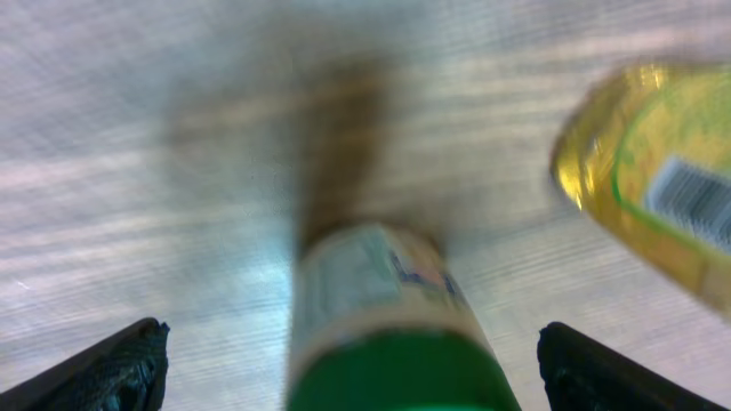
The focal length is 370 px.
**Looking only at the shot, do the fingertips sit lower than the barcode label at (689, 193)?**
yes

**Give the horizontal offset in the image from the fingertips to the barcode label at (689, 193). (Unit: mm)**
right: 89 millimeters

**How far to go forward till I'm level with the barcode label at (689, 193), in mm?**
21 millimeters

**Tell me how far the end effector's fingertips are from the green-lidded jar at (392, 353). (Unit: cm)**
0.9 centimeters

